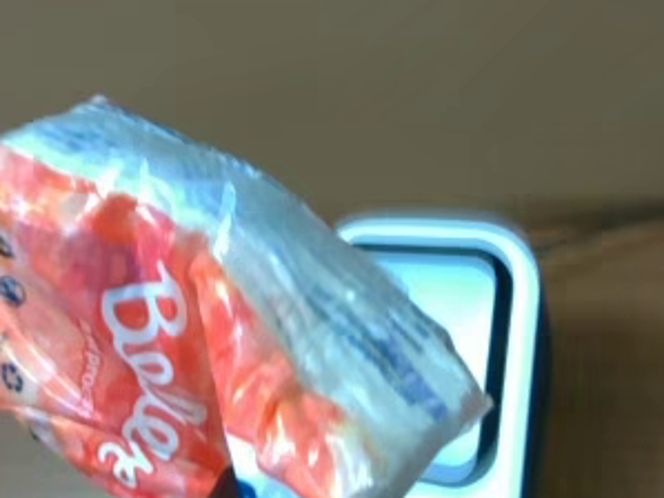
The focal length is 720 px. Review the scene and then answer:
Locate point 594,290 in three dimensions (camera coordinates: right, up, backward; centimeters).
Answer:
(11.7, -1.8, -32.7)

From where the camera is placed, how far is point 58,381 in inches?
4.19

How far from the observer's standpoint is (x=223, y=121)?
34.8 centimetres

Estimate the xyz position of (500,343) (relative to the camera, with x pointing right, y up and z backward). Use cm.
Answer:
(5.7, -3.2, -24.8)

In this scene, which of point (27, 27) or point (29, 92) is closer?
point (27, 27)

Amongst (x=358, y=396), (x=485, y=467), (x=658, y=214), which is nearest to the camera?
(x=358, y=396)

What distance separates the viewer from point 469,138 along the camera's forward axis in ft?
1.079

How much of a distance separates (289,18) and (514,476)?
189mm

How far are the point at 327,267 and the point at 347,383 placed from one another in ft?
0.050

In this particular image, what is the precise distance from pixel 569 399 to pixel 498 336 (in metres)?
0.077

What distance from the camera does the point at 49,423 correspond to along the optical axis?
11.0cm

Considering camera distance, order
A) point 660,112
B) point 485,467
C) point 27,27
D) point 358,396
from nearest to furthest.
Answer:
point 358,396, point 485,467, point 660,112, point 27,27

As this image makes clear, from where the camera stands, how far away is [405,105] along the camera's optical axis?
1.039 ft

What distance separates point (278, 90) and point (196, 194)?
245mm

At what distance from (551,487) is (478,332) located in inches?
3.29

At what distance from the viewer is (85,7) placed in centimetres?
29.8

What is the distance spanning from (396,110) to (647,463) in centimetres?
17.6

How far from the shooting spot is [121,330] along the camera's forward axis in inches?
3.75

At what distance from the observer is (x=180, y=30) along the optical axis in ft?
0.987

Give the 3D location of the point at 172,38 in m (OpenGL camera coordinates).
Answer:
(-0.069, 0.090, -0.305)

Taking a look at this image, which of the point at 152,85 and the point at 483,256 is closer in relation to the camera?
the point at 483,256

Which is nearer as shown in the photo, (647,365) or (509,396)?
(509,396)

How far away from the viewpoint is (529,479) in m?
0.258
